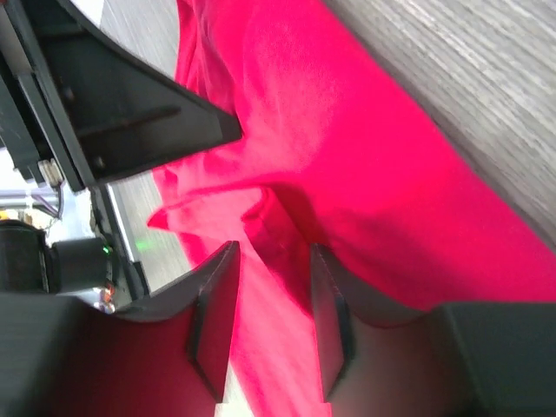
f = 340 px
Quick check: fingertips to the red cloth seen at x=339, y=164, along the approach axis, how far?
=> around 23 mm
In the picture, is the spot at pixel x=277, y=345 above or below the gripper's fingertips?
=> below
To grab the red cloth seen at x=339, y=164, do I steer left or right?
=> right
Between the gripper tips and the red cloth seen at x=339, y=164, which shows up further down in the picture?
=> the gripper tips
